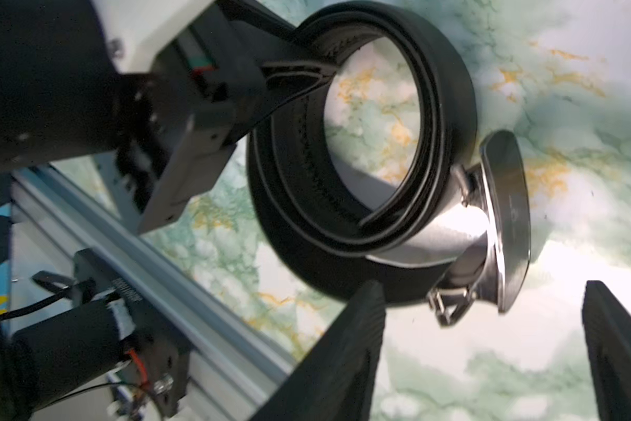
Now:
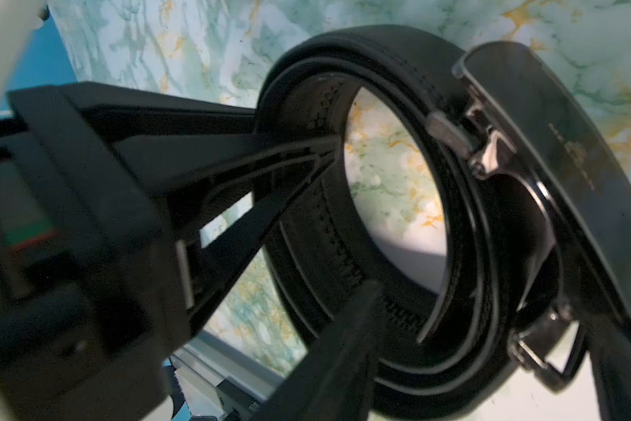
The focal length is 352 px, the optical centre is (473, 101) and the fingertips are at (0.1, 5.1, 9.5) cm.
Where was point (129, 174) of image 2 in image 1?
[245, 48]
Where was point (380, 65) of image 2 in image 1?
[421, 52]
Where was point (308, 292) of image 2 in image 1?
[275, 167]
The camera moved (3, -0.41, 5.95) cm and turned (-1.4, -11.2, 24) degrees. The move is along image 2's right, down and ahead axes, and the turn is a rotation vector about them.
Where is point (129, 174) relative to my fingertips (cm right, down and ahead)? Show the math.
Same point in image 1: (245, 48)
Lens distortion: small
Corrected for the turn = (245, 48) rotated by (1.4, 11.2, -24) degrees = (328, 120)
Parallax in x = 328 - 129 = 199 px
Pixels from centre = 328 - 473 = -145 px
Depth = (focal length * move right - pixels from centre * move ahead) / parallax = (352 * 3 - (-145) * 5.95) / 199 = (1056 - (-862.75)) / 199 = 1918.75 / 199 = 9.6 cm
Right of the camera = (x - centre x) * depth / focal length = (129 - 473) * 9.6 / 352 = -9.4 cm
Down from the camera = (y - centre y) * depth / focal length = (174 - 101) * 9.6 / 352 = 2.0 cm
From the fingertips = (right, down, depth) - fingertips = (-9.4, 2.0, 9.6) - (0.1, 5.1, 9.5) = (-9.5, -3.1, 0.1) cm
Between the fingers? no
